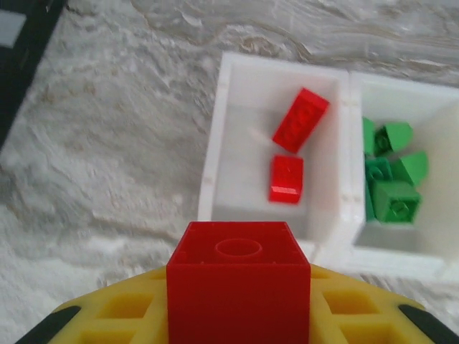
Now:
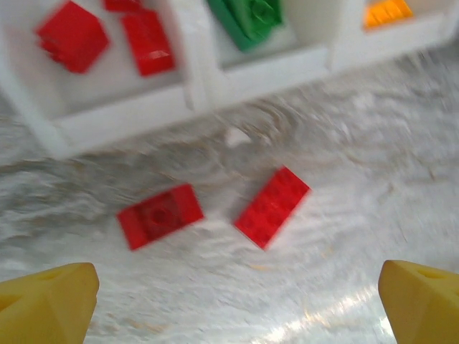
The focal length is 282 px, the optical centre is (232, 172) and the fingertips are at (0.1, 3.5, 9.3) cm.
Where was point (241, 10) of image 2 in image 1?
[381, 199]
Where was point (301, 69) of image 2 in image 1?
[413, 268]
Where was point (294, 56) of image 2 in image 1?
[412, 256]
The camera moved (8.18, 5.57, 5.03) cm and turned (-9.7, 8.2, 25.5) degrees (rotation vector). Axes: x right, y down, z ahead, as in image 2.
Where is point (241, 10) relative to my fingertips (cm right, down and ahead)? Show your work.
In image 1: (381, 199)
Lens distortion: small
Corrected for the turn = (381, 199) rotated by (9.7, -8.2, -25.5) degrees = (323, 97)
Disparity in y = 97 - 10 = 87 px
Pixels from centre = 97 - 172 = -75 px
Depth = (focal length · move down - pixels from centre · move ahead) / disparity = (282 · 5.57 - (-75) · 5.03) / 87 = (1570.74 - (-377.25)) / 87 = 1947.99 / 87 = 22.4 cm
Right of the camera = (x - centre x) · depth / focal length = (241 - 232) · 22.4 / 282 = 0.7 cm
Down from the camera = (y - centre y) · depth / focal length = (10 - 172) · 22.4 / 282 = -12.9 cm
Offset = (right, down, depth) - fingertips = (0.7, -12.9, 22.4) - (0.1, 3.5, 9.3) = (0.6, -16.4, 13.1) cm
Between the fingers? no
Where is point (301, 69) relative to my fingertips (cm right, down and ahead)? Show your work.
In image 1: (413, 268)
Lens distortion: small
Corrected for the turn = (413, 268) rotated by (9.7, -8.2, -25.5) degrees = (370, 144)
Disparity in y = 144 - 69 = 75 px
Pixels from centre = 144 - 172 = -28 px
Depth = (focal length · move down - pixels from centre · move ahead) / disparity = (282 · 5.57 - (-28) · 5.03) / 75 = (1570.74 - (-140.84)) / 75 = 1711.58 / 75 = 22.8 cm
Right of the camera = (x - centre x) · depth / focal length = (301 - 232) · 22.8 / 282 = 5.6 cm
Down from the camera = (y - centre y) · depth / focal length = (69 - 172) · 22.8 / 282 = -8.3 cm
Offset = (right, down, depth) - fingertips = (5.6, -8.3, 22.8) - (0.1, 3.5, 9.3) = (5.5, -11.8, 13.5) cm
Between the fingers? no
